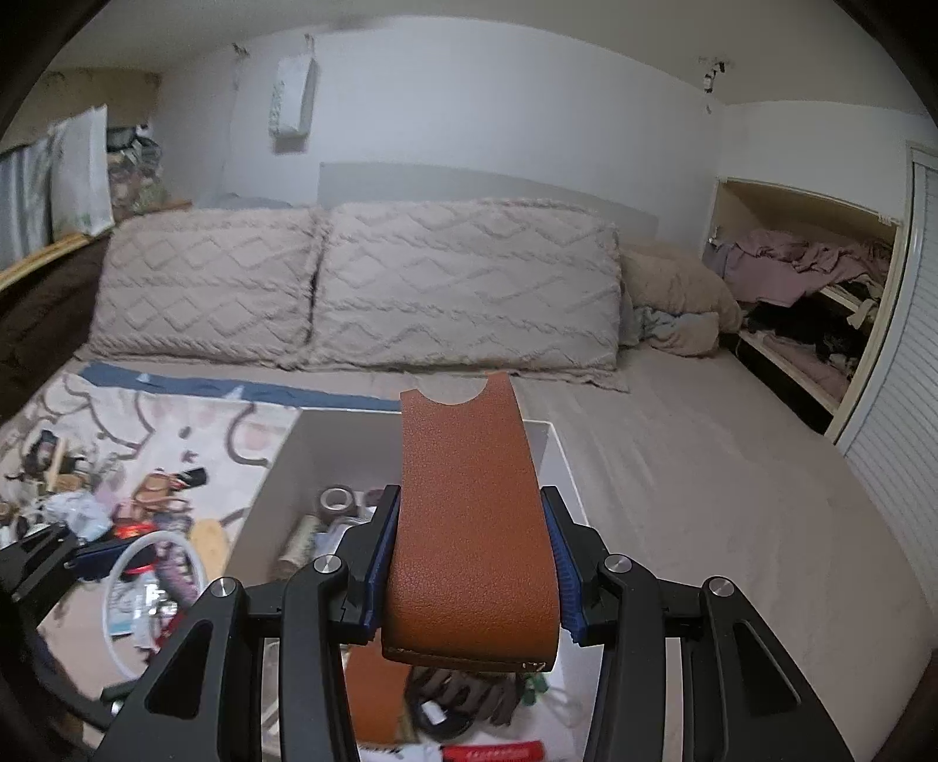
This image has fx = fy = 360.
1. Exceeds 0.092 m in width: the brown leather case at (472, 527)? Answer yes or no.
no
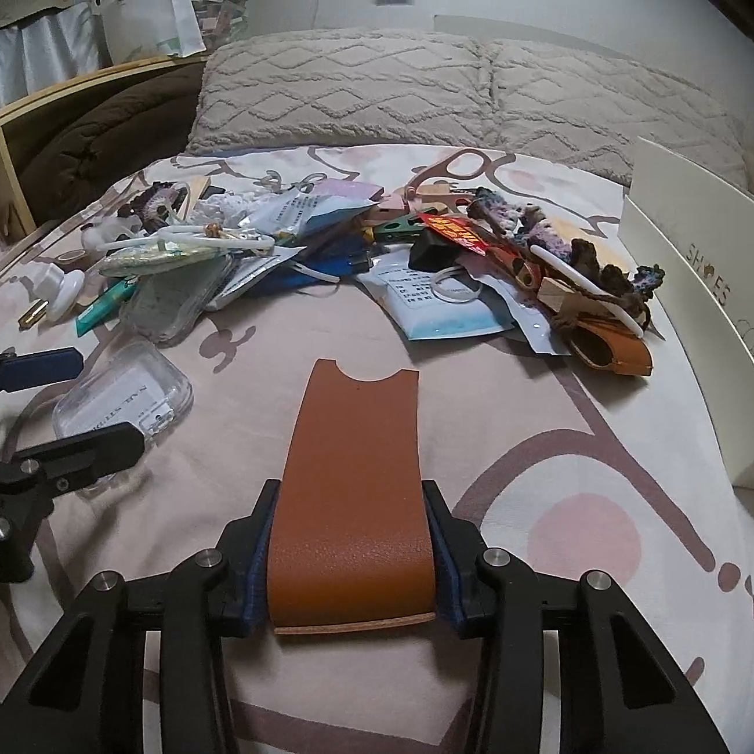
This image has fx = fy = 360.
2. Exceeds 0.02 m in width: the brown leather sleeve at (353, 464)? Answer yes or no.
yes
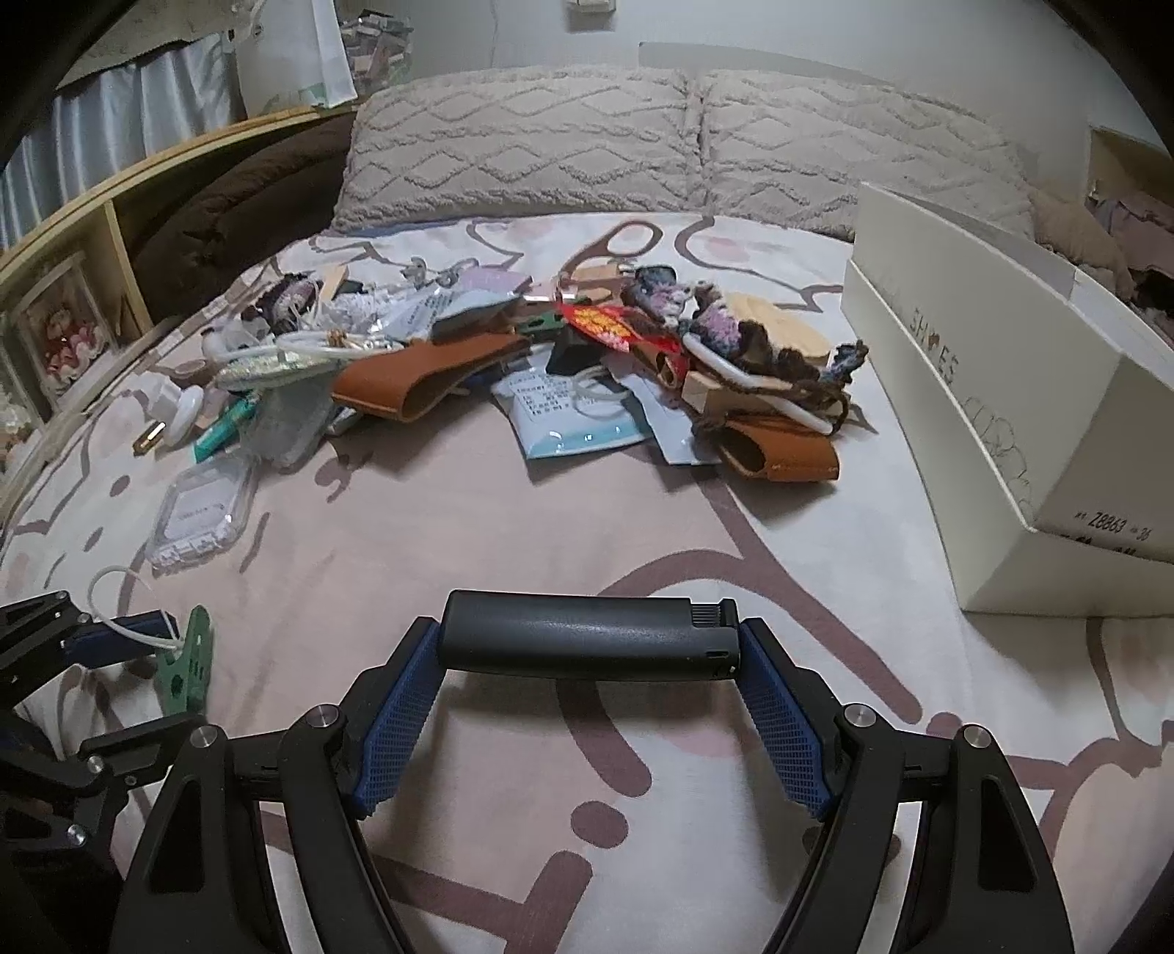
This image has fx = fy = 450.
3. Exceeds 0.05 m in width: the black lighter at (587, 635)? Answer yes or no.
no
